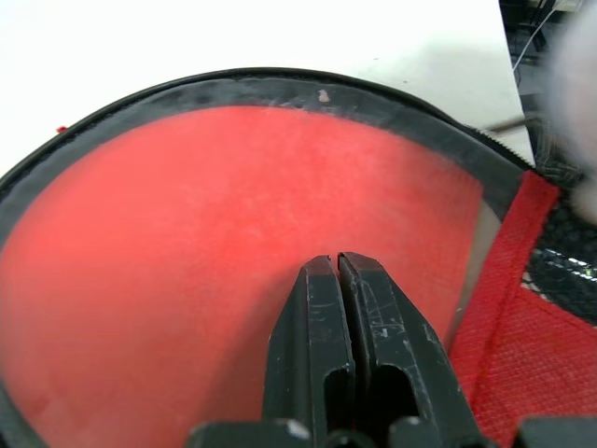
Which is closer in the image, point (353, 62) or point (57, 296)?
point (57, 296)

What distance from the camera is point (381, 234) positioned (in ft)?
0.392

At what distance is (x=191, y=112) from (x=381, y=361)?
13.3 cm

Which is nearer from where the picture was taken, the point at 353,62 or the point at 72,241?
the point at 72,241

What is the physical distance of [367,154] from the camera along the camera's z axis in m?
0.142

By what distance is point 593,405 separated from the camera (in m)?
0.085

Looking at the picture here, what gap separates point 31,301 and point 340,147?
0.115 meters

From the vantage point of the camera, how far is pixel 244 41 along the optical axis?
230mm

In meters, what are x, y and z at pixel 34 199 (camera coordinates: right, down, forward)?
(-0.093, -0.010, 0.127)

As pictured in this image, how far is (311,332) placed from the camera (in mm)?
65

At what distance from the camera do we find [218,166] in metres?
0.139

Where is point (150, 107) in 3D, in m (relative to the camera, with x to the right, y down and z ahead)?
(-0.064, -0.051, 0.156)

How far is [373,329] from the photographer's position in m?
0.066

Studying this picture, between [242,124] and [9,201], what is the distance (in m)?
0.088

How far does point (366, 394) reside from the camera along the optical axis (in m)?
0.062

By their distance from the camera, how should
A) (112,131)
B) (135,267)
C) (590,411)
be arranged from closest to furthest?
(590,411) < (135,267) < (112,131)

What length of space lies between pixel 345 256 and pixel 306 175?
0.049 meters
